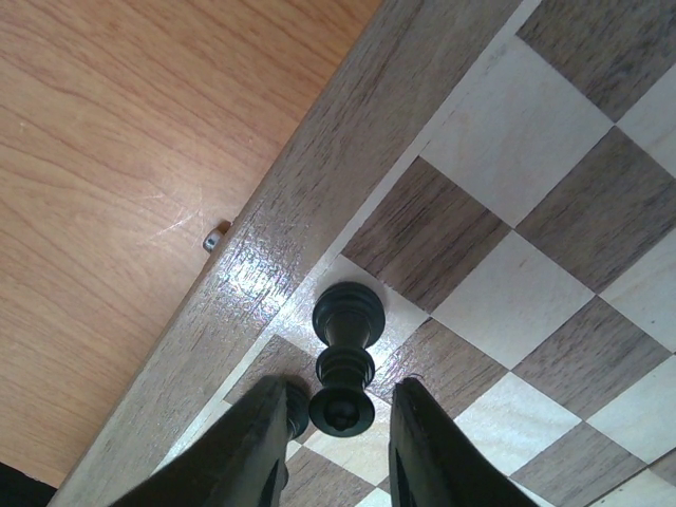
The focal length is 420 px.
quick q: the point at column 479, row 406 farther from cam than the point at column 408, row 466? Reply YES or NO.
YES
quick q: the point at column 558, row 201 farther from cam than the point at column 55, row 406? Reply YES or NO.
NO
Give me the depth of the point at column 533, row 269. I need it in mm. Digits only.
103
Would the point at column 315, row 227 be more than 70 mm from the camera in this shot? Reply YES or NO.
YES
Give me the range from the camera to the point at column 568, row 367. I need it in mm. Digits only.
114
